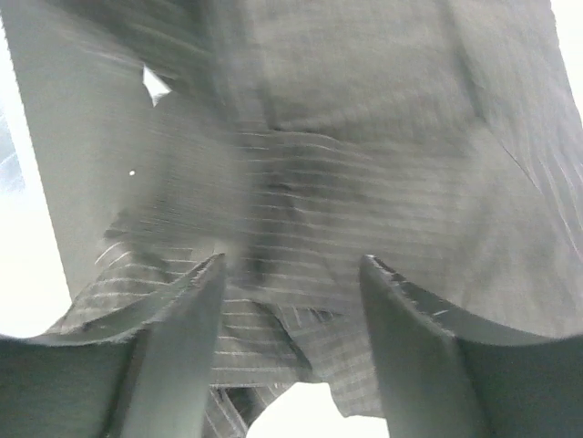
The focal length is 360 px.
Depth-wise, the point at column 298, row 44 exceeds the point at column 421, row 391 by ten inches.
The distance from the camera to the point at column 69, row 193 is thirteen inches.
Straight-line distance, the point at column 462, row 240 to the point at column 398, row 38: seven inches.
The distance between the lens and the point at column 85, row 35 is thirteen inches.
Relative to the camera, the point at column 462, row 240 sits at a depth of twelve inches.
Seen from the camera, the point at column 144, row 252 lies at a depth of twelve inches.
